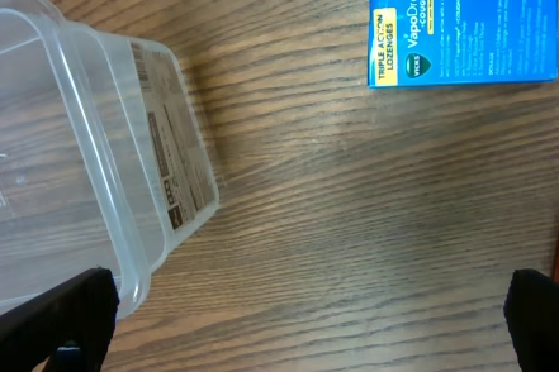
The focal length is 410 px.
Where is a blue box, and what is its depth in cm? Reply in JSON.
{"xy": [465, 25], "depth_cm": 17.7}
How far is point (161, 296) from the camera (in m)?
0.28
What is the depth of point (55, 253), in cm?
29.6
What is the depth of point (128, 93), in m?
0.17
